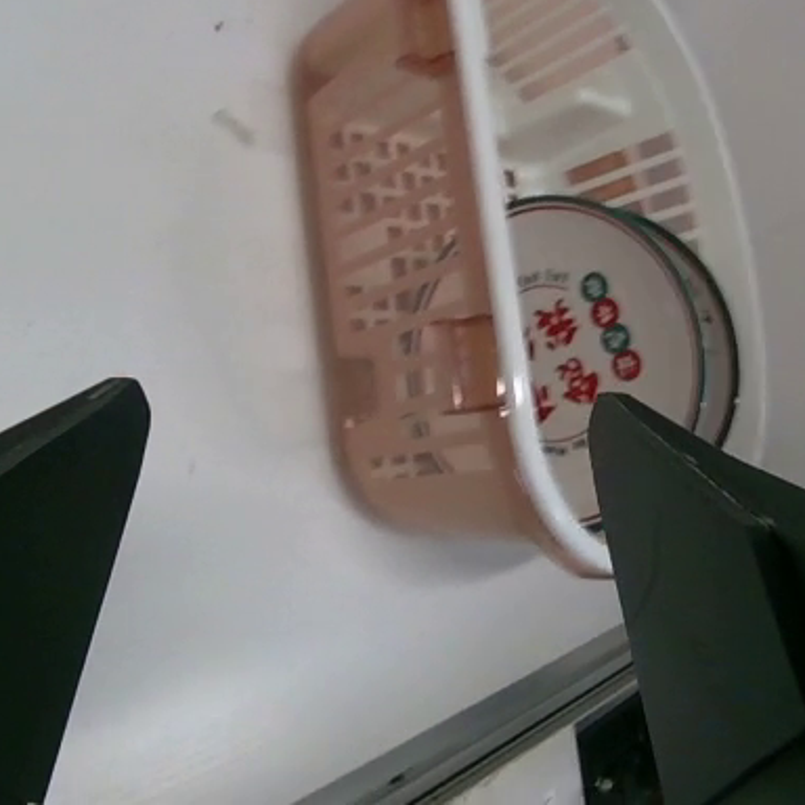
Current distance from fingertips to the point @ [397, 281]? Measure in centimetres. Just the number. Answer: 30.3
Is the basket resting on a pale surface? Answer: Yes, it is.
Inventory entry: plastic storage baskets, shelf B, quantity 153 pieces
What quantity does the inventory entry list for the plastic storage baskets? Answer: The entry lists 153 pieces.
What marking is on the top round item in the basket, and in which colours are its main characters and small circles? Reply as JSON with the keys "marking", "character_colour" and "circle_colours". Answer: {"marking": "printed Chinese characters and small circles", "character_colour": "red", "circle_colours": ["green", "red"]}
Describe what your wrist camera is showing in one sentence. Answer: Two dark gripper fingers reach in from the sides over a white surface, where a pinkish and white plastic basket holds round, dark-rimmed plates or lids with red and green printing.
